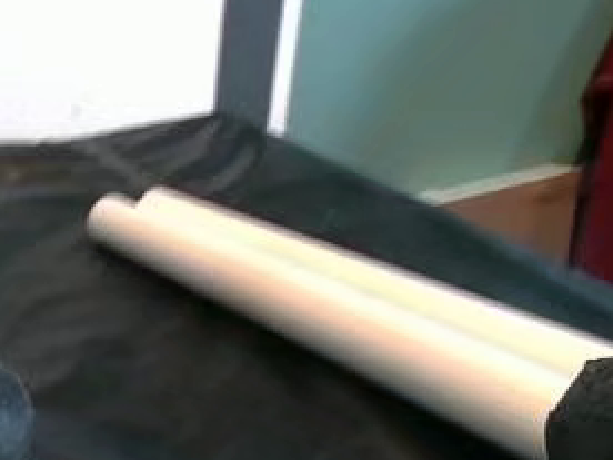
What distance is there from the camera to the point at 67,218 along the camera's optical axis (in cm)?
58.5

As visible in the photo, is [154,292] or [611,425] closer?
[611,425]

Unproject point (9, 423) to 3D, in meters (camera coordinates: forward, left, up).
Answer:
(0.087, 0.030, -0.019)

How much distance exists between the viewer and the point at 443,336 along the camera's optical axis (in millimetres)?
400

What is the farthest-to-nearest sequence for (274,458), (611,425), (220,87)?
(220,87) > (274,458) > (611,425)

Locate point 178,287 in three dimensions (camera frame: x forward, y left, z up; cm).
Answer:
(51.4, 7.3, -3.3)

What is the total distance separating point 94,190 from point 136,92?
184 mm

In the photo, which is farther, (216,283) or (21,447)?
(216,283)

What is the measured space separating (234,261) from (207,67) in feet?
1.33

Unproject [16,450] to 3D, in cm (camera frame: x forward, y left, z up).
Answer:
(8.8, 2.9, -2.2)

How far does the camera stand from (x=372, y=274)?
447 mm

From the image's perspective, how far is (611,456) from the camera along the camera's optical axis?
0.09 metres

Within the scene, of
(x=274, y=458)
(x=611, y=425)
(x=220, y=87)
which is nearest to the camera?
(x=611, y=425)

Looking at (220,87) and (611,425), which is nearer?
(611,425)

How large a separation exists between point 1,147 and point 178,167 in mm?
134

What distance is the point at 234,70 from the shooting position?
0.87 m

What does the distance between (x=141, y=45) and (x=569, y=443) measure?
0.73m

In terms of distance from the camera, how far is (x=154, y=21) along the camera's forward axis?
792 millimetres

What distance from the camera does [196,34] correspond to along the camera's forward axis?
0.83 metres

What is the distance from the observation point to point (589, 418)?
0.308ft

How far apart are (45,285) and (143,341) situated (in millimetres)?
78

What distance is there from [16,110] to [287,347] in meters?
0.36

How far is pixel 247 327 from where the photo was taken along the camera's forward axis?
0.48 meters
